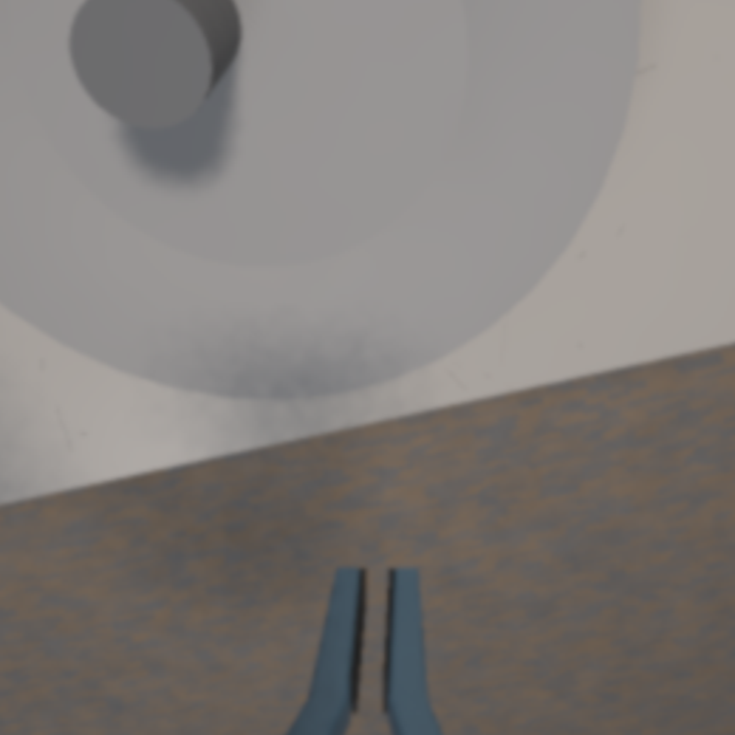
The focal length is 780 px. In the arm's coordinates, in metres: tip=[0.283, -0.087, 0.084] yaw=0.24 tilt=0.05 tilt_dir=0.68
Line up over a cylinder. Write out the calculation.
Cylinder: pixel (156, 43)
Spot straight below the gripper: (381, 225)
Offset right in the image ≈ -0.060 m
Offset up in the image ≈ 0.075 m
Image right, in the arm's axes = (cos(yaw), sin(yaw)) = (cos(0.24), sin(0.24)) = (0.971, 0.238)
Image up, in the arm's axes = (-sin(yaw), cos(yaw)) = (-0.238, 0.971)
Move = offset right * image right + offset up * image up = -0.060 * (0.971, 0.238) + 0.075 * (-0.238, 0.971) = (-0.076, 0.059) m
Target = tip + move = (0.283, -0.087) + (-0.076, 0.059) = (0.207, -0.028) m
Distance to move = sqrt((-0.076)^2 + 0.059^2) = 0.096 m
Lined up already (within 0.02 m)? 0.096 >= 0.02, so no
